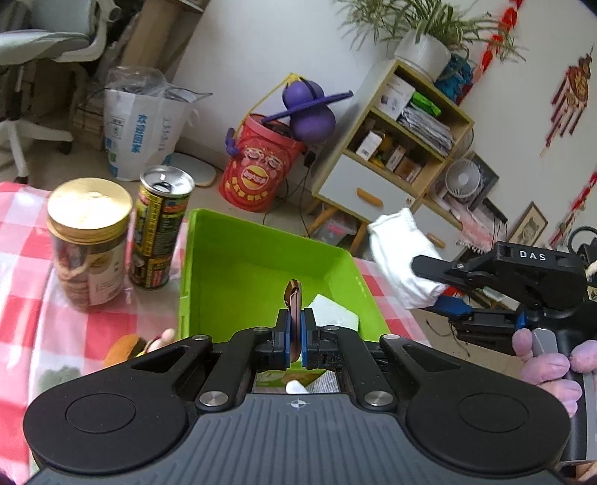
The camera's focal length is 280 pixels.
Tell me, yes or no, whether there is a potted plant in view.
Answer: Yes, there is a leafy plant in a white pot.
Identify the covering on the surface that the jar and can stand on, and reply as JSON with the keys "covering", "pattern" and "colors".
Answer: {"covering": "tablecloth", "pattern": "checked", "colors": ["pink-red", "white"]}
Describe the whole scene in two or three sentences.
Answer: A black gripper reaches toward a bright green bin on a checked tablecloth, with a jar and a can standing to the left. On the right, a pink-gloved hand holds another black gripper that has a white cloth in its jaws. Behind them are a wooden cabinet with a potted plant on top, a red bucket, a white bag and an office chair.
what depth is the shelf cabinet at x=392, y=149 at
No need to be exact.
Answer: 108cm
